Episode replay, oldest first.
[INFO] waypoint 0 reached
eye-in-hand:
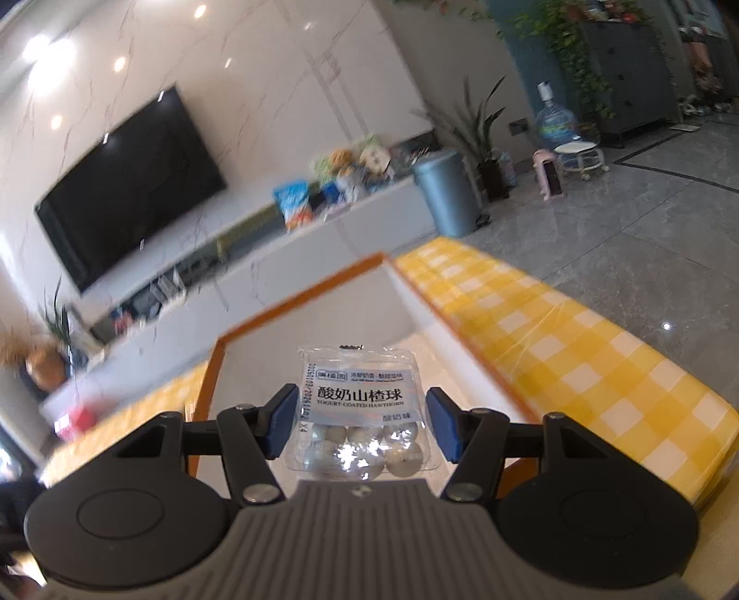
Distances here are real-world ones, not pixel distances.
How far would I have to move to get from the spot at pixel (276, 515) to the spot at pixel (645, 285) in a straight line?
111.0 cm.

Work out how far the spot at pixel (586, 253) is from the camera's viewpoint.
101.8 cm.

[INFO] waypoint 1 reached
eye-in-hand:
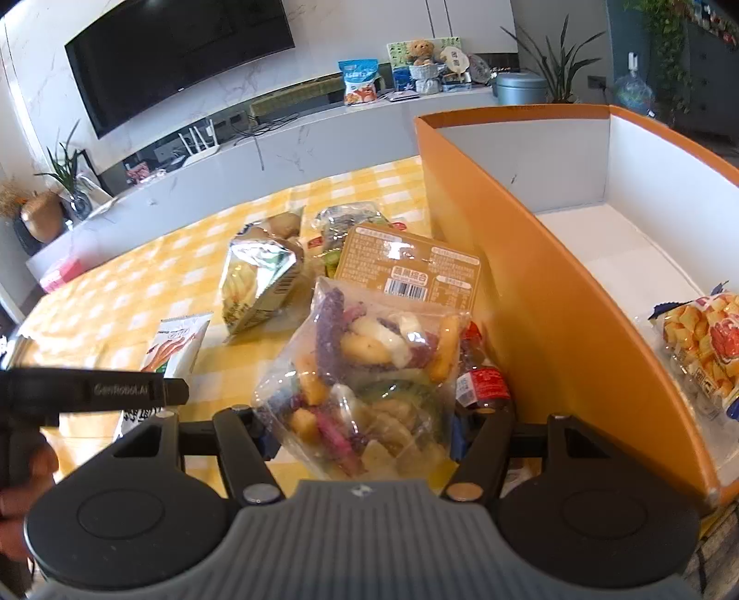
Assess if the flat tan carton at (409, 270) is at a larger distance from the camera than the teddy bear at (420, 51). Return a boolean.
False

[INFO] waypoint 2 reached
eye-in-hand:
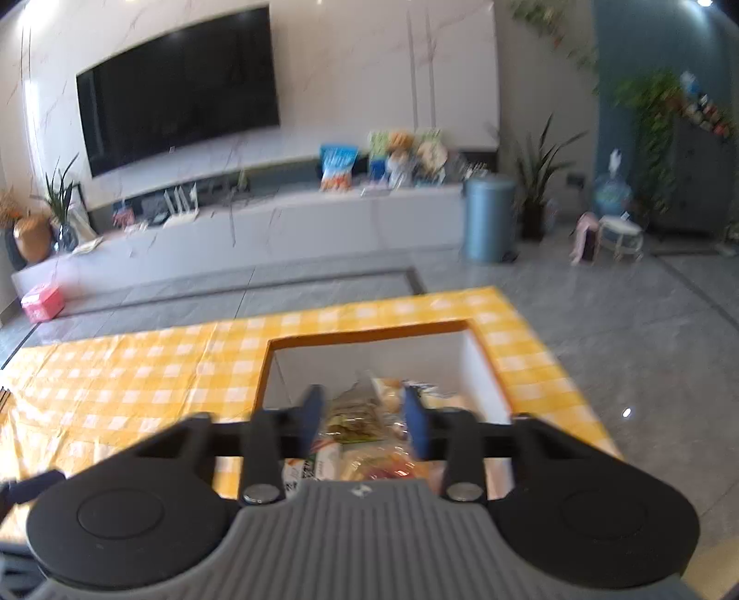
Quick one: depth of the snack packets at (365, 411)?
34.9 cm.

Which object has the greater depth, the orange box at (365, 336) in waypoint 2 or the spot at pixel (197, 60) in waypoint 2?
The spot at pixel (197, 60) in waypoint 2.

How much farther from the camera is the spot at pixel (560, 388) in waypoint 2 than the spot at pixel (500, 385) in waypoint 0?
22.1 cm.

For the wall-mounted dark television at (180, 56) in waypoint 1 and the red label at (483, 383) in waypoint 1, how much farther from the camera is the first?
98.0 cm.

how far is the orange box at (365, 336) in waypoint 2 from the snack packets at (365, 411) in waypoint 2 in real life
7.9 cm.

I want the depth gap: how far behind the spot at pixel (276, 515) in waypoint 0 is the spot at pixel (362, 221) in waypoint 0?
159.2 cm.

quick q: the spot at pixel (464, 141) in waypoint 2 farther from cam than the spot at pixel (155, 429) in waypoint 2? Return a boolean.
True

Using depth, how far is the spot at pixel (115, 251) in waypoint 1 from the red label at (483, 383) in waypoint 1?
209.9 cm.

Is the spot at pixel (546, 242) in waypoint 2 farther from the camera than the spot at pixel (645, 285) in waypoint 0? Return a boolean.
True

